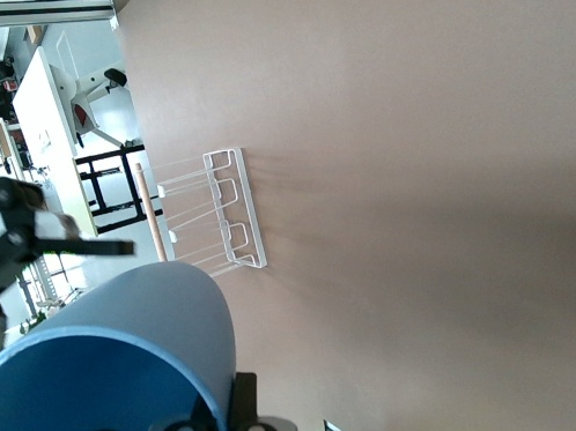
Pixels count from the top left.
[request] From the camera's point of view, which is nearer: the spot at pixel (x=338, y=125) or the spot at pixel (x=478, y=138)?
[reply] The spot at pixel (x=478, y=138) is nearer.
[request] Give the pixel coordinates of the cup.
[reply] (x=110, y=350)
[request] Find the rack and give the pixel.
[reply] (x=220, y=210)
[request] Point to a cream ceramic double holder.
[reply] I can't answer that: there isn't a cream ceramic double holder in the photo.
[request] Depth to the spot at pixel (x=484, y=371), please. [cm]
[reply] That's 50.5 centimetres.
